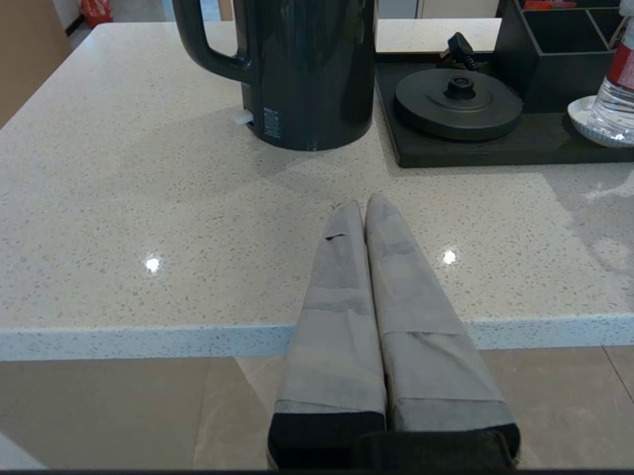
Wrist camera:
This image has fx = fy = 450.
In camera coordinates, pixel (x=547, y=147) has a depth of 18.2 inches.
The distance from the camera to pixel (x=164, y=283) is 13.4 inches.
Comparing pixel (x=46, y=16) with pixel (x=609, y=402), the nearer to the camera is pixel (x=609, y=402).
